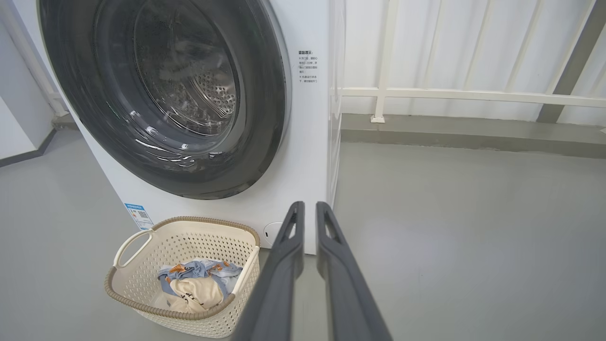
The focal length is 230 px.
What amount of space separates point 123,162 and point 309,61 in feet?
1.499

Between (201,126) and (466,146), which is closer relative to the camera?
(201,126)

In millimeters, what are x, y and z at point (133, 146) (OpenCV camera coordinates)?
(-354, -52, 486)

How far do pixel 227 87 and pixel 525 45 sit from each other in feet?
3.790

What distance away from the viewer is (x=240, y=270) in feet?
1.803

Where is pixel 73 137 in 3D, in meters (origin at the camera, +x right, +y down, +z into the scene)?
(-1.422, -0.212, 1.406)

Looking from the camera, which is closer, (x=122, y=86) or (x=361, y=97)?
(x=122, y=86)

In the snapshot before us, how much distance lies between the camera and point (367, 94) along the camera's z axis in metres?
1.122

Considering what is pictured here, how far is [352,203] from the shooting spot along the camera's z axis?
30.44 inches

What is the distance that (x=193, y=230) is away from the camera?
0.587 m

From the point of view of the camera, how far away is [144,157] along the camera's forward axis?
492 millimetres

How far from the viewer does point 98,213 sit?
80.4 cm

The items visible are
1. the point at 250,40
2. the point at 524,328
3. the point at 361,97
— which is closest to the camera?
the point at 250,40

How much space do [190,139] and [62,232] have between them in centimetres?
64.5

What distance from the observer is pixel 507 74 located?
3.277 ft

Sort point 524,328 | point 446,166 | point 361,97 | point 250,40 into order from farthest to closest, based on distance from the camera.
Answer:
point 361,97
point 446,166
point 524,328
point 250,40

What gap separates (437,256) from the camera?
1.941ft

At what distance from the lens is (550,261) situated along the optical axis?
1.812 feet

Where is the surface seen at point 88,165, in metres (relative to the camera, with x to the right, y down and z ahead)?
(-1.031, -0.032, 1.101)

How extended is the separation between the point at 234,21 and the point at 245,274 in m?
0.404

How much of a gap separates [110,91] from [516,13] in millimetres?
1391

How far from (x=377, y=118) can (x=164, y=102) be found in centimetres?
93.9

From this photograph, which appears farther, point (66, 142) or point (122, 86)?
point (66, 142)
